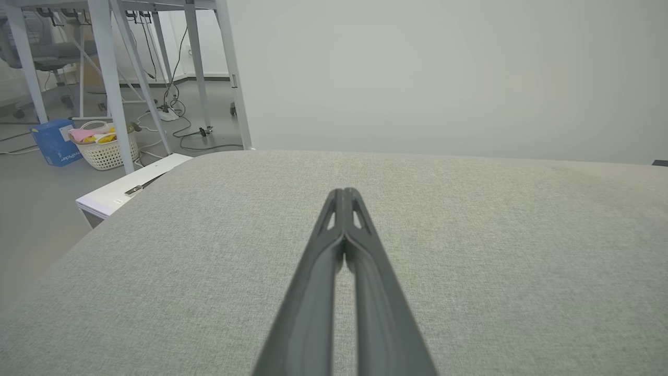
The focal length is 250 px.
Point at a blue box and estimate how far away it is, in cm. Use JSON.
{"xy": [52, 141], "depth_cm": 119.8}
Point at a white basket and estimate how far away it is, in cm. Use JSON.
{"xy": [106, 151], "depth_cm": 116.2}
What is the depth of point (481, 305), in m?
0.21
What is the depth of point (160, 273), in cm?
24.7
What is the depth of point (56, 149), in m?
1.22
